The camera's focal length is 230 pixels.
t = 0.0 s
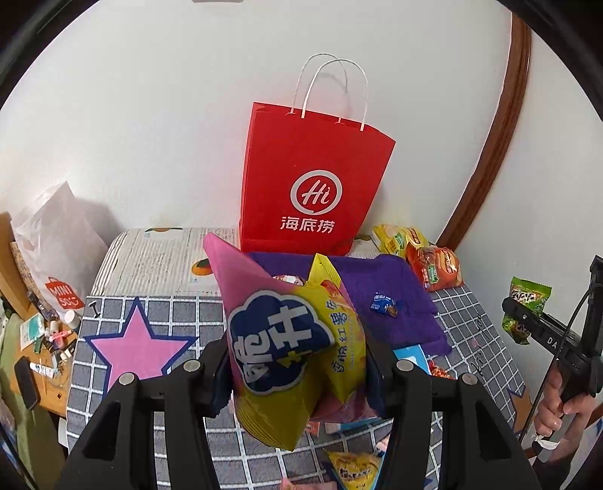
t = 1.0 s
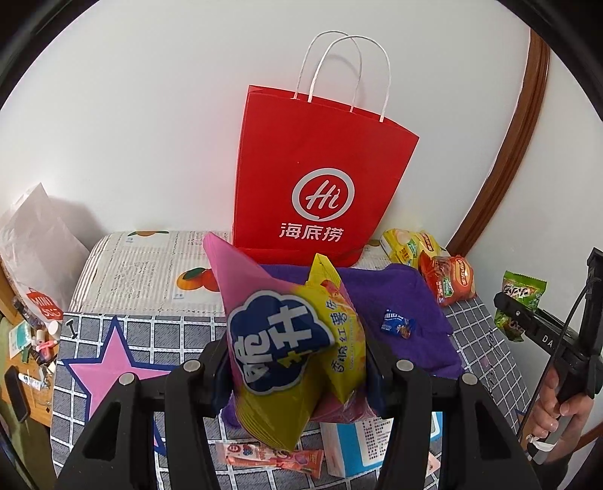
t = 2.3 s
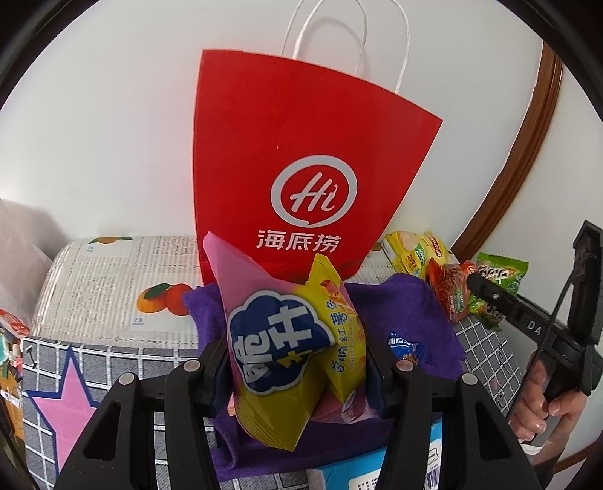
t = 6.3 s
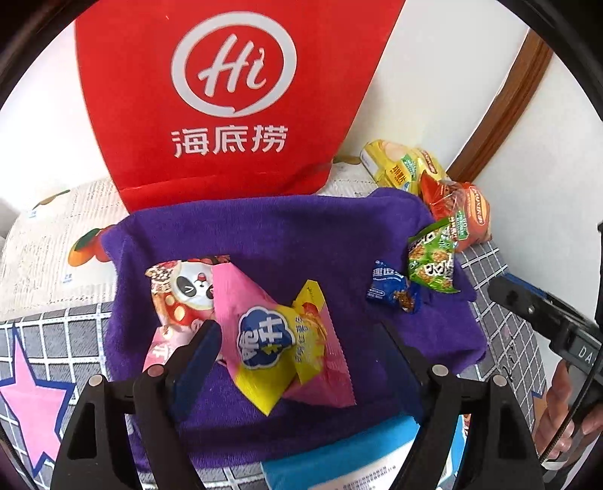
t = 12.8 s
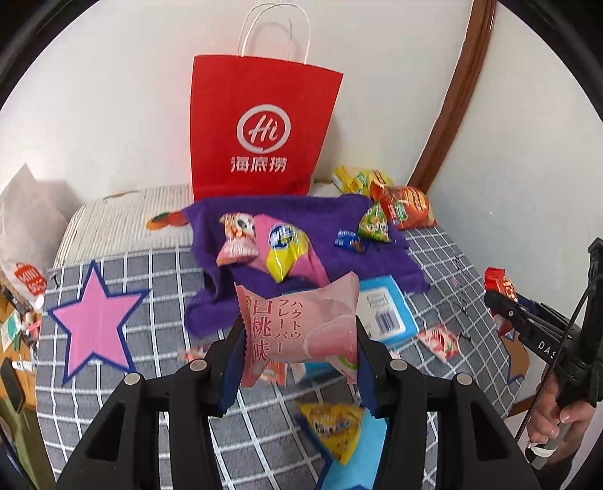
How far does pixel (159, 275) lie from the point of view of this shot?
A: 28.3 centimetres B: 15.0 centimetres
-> A: 28.3 centimetres
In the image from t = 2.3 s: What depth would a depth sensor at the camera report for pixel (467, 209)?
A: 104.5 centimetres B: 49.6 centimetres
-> B: 49.6 centimetres
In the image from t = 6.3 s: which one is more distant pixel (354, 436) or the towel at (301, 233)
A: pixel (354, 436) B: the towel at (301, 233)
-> B: the towel at (301, 233)
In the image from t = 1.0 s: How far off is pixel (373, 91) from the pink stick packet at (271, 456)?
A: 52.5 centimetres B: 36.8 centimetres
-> A: 52.5 centimetres
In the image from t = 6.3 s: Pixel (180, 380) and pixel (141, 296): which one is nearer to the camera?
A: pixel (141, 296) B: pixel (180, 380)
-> B: pixel (180, 380)
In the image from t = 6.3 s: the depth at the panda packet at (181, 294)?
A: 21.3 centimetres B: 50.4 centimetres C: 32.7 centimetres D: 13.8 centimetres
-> D: 13.8 centimetres
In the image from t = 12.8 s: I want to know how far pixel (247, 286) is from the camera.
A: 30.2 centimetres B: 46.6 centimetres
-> A: 30.2 centimetres
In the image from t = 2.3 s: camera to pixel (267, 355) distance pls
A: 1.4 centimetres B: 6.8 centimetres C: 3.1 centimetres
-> B: 6.8 centimetres
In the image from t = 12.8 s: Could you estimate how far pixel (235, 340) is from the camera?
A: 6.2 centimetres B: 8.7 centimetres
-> B: 8.7 centimetres
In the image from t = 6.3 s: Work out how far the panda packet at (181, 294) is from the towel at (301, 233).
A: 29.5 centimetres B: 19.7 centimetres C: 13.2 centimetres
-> C: 13.2 centimetres
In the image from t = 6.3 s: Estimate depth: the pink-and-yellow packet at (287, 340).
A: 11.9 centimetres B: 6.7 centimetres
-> A: 11.9 centimetres
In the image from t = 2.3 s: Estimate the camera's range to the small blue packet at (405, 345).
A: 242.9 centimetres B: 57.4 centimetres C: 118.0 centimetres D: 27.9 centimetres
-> D: 27.9 centimetres
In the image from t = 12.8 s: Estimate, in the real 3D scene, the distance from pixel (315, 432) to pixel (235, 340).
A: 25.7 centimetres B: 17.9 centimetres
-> B: 17.9 centimetres
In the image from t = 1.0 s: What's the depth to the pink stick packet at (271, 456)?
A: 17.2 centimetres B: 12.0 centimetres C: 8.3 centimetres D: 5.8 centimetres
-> A: 17.2 centimetres
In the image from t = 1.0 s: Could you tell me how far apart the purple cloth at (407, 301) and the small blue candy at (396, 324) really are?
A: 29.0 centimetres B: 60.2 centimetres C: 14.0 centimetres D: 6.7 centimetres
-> D: 6.7 centimetres
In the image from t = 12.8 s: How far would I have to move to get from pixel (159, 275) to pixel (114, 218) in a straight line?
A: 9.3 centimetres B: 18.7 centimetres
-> B: 18.7 centimetres
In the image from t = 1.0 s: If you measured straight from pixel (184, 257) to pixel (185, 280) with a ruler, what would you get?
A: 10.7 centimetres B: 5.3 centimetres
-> B: 5.3 centimetres
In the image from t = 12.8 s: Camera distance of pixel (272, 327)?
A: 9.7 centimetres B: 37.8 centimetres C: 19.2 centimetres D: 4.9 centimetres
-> A: 9.7 centimetres
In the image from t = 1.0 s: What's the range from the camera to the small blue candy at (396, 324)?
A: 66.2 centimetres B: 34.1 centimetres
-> B: 34.1 centimetres
